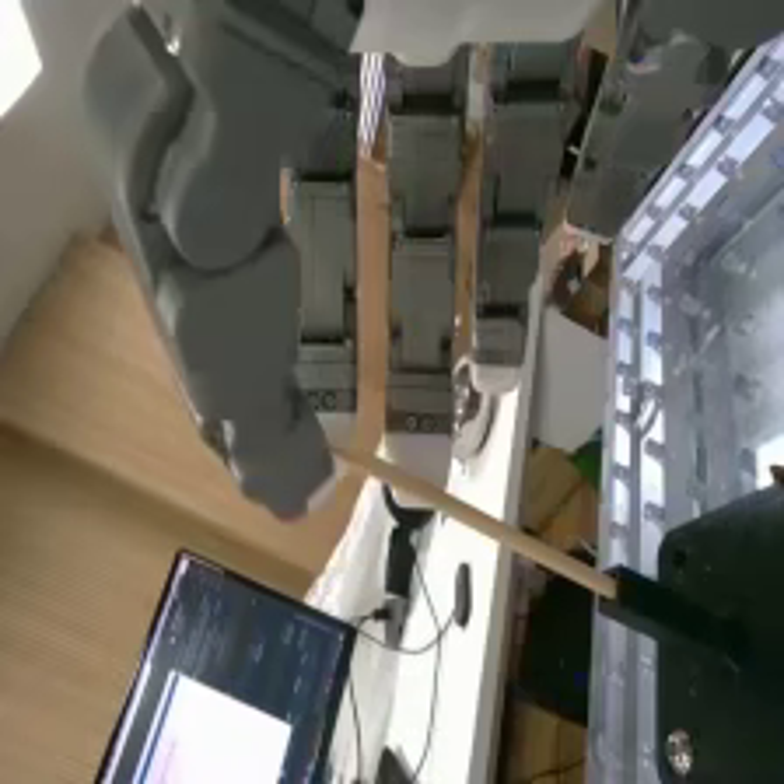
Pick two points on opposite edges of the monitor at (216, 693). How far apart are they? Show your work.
Actual size ≈ 31.9 cm
Edge pixels: (140, 666), (331, 735)
Size in pixels = √((331 - 140)² + (735 - 666)²) = 203 px
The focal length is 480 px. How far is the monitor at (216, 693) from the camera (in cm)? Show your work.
Distance from the camera = focal length × actual size / size in pixels = 480 × 31.9 / 203 = 75.4 cm
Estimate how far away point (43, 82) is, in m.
2.249
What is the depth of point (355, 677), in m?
0.987
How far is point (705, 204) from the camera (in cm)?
24.9
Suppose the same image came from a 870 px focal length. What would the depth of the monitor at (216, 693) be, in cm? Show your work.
Distance from the camera = focal length × actual size / size in pixels = 870 × 31.9 / 203 = 136.7 cm
